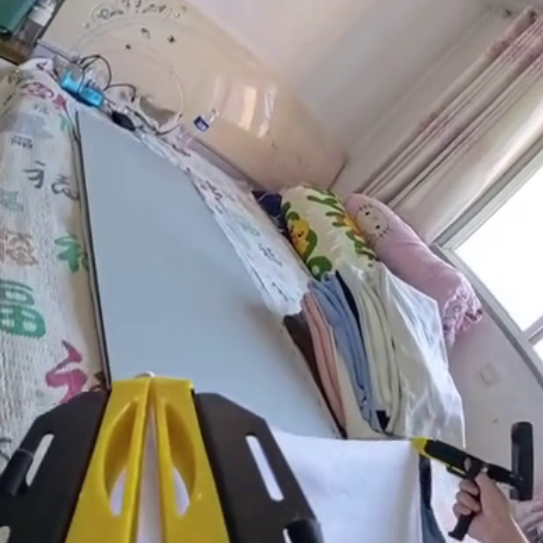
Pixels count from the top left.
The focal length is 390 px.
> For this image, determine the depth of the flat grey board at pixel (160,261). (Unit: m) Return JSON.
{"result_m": 0.78}
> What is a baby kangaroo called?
A joey
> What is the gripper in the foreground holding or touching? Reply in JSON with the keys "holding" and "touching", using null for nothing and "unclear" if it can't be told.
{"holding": "unclear", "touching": "white cloth"}
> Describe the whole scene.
The view is tilted and shows a bed with a patterned cover, a flat grey board, folded clothes and pillows by a curtained window. Cables and a bottle lie near the headboard. A yellow and black gripper is in the foreground, and a hand at the right holds another yellow and black tool.
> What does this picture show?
A yellow and black gripper is in front of a bed with a flat grey board and a row of folded clothes on it, while a hand holds another yellow and black tool at the right.
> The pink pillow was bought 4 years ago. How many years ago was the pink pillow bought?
The pink pillow was bought 4 years ago.
